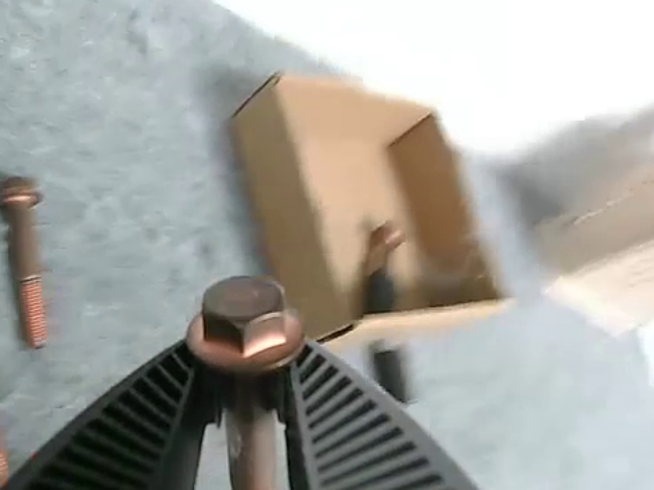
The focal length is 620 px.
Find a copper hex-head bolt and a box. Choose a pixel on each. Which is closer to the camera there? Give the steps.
Copper hex-head bolt: at (20, 194), depth ~ 28.6 cm
Box: at (340, 159), depth ~ 48.2 cm
Depths: 28.6 < 48.2
Answer: copper hex-head bolt
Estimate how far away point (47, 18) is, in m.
0.363
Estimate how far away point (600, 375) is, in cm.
61.6
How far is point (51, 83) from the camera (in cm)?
34.5
